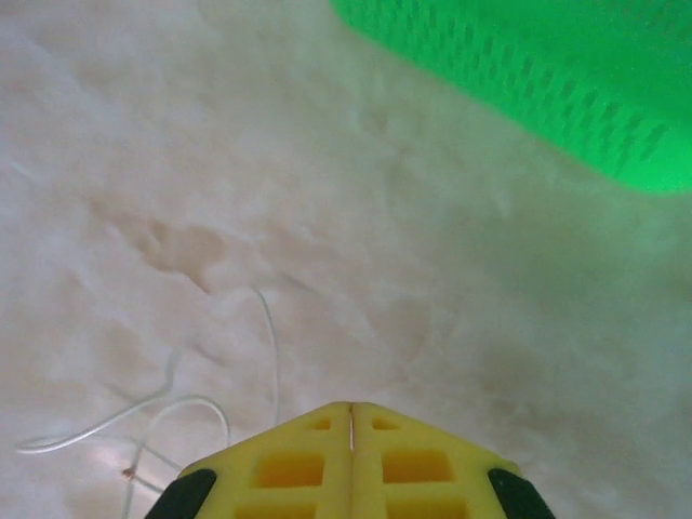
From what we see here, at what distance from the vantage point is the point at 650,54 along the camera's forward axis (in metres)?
0.187

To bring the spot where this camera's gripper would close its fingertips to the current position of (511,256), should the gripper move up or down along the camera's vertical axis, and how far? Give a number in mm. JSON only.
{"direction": "up", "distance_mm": 38}

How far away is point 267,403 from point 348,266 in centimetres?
6.7

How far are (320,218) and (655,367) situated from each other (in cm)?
14.8

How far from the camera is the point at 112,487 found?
176 mm

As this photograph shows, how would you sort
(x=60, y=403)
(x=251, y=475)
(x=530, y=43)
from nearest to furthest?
(x=251, y=475)
(x=530, y=43)
(x=60, y=403)

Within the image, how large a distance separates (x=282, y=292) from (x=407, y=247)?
58 millimetres

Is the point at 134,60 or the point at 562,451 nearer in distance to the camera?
the point at 562,451

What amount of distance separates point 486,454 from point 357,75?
18.5 centimetres

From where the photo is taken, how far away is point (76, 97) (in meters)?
0.222

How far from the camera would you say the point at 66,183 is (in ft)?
0.692

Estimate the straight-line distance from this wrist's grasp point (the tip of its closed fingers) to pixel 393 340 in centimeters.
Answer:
8.6

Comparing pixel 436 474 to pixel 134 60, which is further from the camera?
pixel 134 60

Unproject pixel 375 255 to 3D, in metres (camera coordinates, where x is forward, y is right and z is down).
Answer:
(0.185, 0.013, -0.004)

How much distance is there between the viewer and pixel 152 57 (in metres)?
0.222

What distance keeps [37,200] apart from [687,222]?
29.8 centimetres

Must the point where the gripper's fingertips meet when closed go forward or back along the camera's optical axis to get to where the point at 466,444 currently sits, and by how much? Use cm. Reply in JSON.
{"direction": "back", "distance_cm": 2.2}

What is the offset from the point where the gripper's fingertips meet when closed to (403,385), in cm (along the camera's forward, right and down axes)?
(7.9, 2.3, 1.4)

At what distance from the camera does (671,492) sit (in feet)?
0.505

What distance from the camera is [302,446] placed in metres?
0.071

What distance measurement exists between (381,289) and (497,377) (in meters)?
0.059

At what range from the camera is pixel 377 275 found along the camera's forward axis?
0.602ft

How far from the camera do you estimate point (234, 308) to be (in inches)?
7.37

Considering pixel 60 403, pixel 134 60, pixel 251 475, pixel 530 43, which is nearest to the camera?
pixel 251 475

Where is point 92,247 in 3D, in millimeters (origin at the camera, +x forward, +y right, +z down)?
(201, -121, -8)

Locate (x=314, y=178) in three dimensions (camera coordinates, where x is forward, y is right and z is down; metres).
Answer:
(0.197, -0.015, -0.039)

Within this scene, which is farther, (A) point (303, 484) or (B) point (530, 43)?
(B) point (530, 43)
